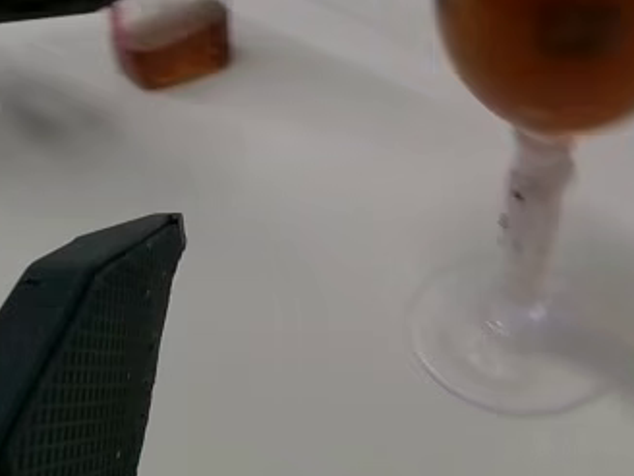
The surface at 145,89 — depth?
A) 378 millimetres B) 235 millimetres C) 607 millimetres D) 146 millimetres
A
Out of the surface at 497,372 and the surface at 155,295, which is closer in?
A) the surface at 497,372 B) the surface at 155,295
B
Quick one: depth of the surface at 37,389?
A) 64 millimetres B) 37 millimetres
A
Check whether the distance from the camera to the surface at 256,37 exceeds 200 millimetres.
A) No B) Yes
B
